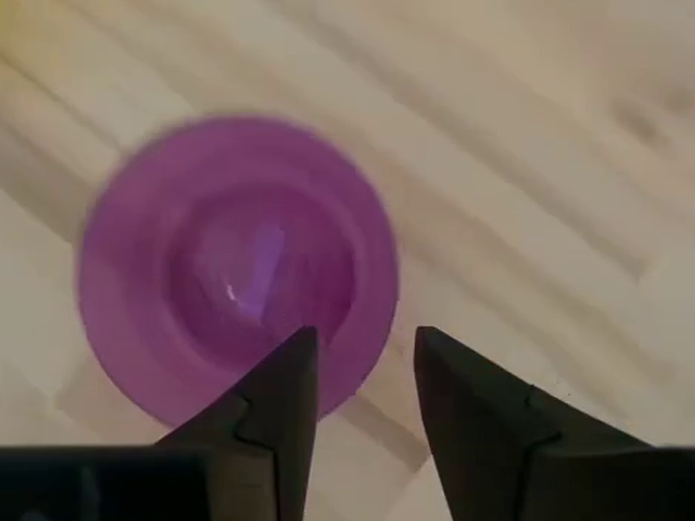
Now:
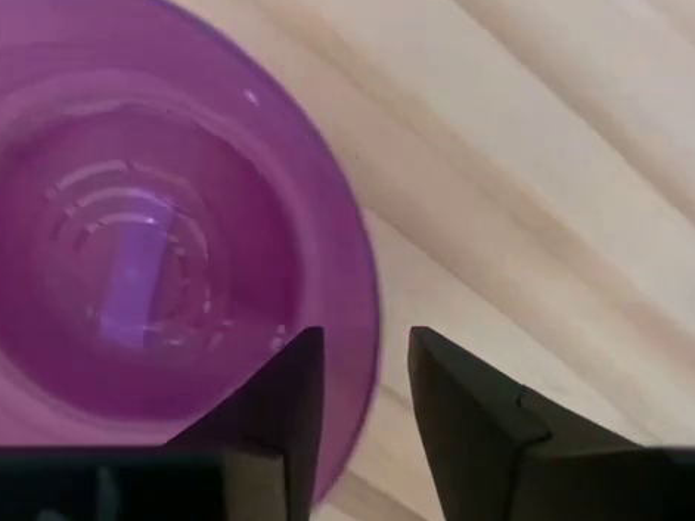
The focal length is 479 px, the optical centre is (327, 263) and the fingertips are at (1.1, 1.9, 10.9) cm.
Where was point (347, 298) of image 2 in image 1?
[379, 291]
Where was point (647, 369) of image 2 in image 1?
[562, 327]
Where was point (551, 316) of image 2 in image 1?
[495, 291]
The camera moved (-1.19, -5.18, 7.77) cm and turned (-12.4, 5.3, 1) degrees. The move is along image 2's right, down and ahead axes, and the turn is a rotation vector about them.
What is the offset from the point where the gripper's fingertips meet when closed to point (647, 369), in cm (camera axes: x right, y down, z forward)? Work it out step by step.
Match in image 1: (562, 327)
Lens distortion: small
Without the rotation = (562, 327) rotated by (12.4, -5.3, -1) degrees = (508, 219)
Disparity in y = 219 - 369 = -150 px
Pixels from centre = 219 - 263 = -44 px
Depth = (focal length * move down - pixels from centre * move ahead) / disparity = (479 * (-5.18) - (-44) * 7.77) / (-150) = (-2481.22 - (-341.88)) / (-150) = -2139.34 / (-150) = 14.3 cm
Right of the camera ~ 9.7 cm
Down from the camera ~ 3.2 cm
From the fingertips = (right, down, depth) - fingertips = (9.7, 3.2, 14.3) - (1.1, 1.9, 10.9) = (8.6, 1.3, 3.4) cm
Between the fingers? no
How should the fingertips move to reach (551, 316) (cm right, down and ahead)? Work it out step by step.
Match in image 1: (495, 291)
Lens distortion: small
Without the rotation = (495, 291) rotated by (12.4, -5.3, -1) degrees = (448, 185)
Disparity in y = 185 - 316 = -131 px
Pixels from centre = 185 - 263 = -78 px
Depth = (focal length * move down - pixels from centre * move ahead) / disparity = (479 * (-5.18) - (-78) * 7.77) / (-131) = (-2481.22 - (-606.06)) / (-131) = -1875.16 / (-131) = 14.3 cm
Right of the camera = (x - centre x) * depth / focal length = (551 - 327) * 14.3 / 479 = 6.7 cm
Down from the camera = (y - centre y) * depth / focal length = (316 - 263) * 14.3 / 479 = 1.6 cm
From the fingertips = (right, down, depth) - fingertips = (6.7, 1.6, 14.3) - (1.1, 1.9, 10.9) = (5.6, -0.3, 3.4) cm
Between the fingers? no
